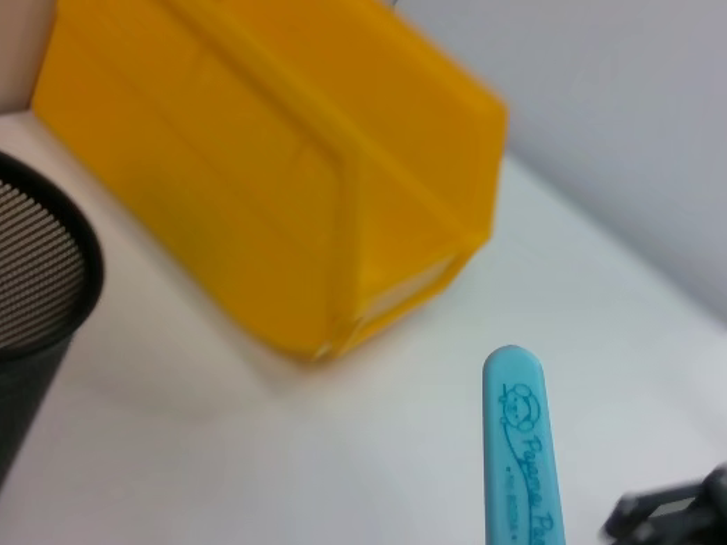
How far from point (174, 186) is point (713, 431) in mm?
370

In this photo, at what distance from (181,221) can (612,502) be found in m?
0.26

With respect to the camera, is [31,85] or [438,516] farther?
[31,85]

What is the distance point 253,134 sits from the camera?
13.78 inches

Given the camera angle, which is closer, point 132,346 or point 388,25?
point 132,346

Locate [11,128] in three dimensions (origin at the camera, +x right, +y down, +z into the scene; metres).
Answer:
(-0.173, -0.071, 0.410)

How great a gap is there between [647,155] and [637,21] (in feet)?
0.35

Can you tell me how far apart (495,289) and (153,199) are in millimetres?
232

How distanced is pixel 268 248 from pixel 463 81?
140 mm

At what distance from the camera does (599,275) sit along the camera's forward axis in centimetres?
62.3

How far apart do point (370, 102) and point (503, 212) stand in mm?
196

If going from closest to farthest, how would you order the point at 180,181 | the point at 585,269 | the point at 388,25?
the point at 180,181, the point at 388,25, the point at 585,269

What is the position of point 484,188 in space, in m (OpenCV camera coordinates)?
(0.062, -0.044, 0.440)

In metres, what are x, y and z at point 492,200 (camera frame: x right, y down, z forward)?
(0.067, -0.037, 0.443)

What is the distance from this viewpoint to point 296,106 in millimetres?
331

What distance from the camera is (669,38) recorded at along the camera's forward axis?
2.216 ft

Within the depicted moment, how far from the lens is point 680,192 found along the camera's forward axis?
0.71 metres

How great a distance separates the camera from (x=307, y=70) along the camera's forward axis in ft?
1.55

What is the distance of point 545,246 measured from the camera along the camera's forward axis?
0.61m

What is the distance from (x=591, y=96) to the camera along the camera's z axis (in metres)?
0.72

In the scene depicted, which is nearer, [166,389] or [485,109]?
[166,389]

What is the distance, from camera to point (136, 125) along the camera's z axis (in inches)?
15.29

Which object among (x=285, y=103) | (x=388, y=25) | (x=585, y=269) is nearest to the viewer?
(x=285, y=103)
